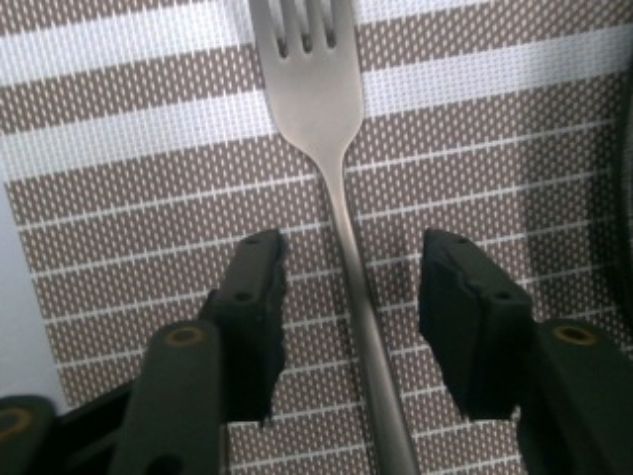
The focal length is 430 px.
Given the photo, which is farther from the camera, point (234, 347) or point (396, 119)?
point (396, 119)

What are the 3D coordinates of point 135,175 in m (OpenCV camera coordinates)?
(-0.046, -0.016, 0.109)

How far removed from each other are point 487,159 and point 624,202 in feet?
0.10

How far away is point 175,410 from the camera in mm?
51

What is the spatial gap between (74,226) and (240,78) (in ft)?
0.19

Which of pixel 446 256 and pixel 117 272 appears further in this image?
pixel 117 272

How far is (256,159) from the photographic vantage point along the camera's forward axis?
0.359 ft

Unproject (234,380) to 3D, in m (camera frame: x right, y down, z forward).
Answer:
(-0.013, 0.024, 0.071)

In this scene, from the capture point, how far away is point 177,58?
10.4cm

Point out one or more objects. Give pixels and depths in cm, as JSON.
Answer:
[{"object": "brown-and-white striped placemat", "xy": [143, 198], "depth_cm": 11.0}, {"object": "steel fork", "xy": [331, 149], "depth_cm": 10.7}]

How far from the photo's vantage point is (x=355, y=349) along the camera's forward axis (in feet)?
0.38

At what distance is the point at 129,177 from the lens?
0.11 m

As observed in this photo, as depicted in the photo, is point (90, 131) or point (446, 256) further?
point (90, 131)

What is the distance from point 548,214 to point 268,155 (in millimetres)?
76

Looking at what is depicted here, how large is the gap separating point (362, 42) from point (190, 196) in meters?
0.06

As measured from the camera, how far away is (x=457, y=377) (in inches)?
2.88

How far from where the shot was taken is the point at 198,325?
0.224ft

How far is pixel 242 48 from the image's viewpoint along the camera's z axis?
10.5 centimetres
